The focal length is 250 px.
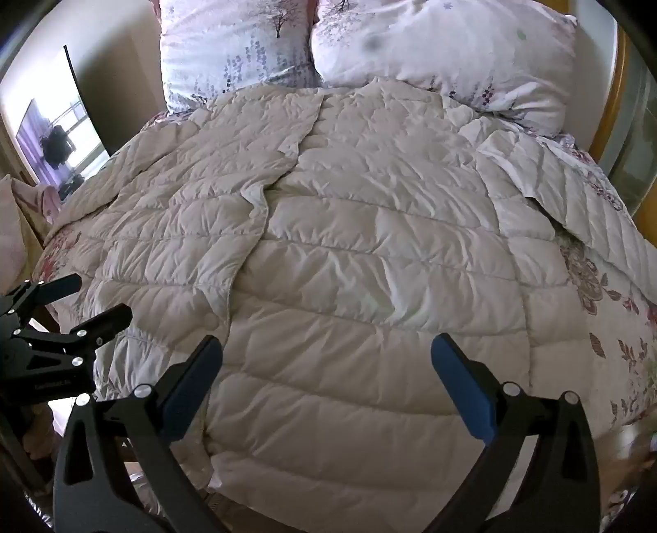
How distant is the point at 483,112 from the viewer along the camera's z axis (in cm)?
29.4

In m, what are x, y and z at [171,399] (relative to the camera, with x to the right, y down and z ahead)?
(-0.052, 0.044, 0.067)

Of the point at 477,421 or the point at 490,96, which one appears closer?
the point at 477,421

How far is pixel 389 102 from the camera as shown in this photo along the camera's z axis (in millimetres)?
334

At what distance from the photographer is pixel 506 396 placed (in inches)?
2.37

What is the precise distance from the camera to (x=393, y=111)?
1.097 feet

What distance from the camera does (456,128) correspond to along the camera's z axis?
313 millimetres

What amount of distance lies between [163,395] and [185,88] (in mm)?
563

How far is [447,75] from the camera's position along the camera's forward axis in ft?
0.86

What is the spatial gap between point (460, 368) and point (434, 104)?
1.262 ft

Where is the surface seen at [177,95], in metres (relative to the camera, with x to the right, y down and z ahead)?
(-0.318, -0.373, 0.385)

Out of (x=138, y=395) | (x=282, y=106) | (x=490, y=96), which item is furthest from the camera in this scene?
(x=282, y=106)

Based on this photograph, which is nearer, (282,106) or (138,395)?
(138,395)

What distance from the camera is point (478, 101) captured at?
0.911 feet

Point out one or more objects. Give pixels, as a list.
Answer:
- beige quilt [575, 197]

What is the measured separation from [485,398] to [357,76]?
433 mm

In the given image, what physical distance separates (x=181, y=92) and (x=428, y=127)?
19.24 inches

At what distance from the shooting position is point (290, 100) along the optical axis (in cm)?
38.2
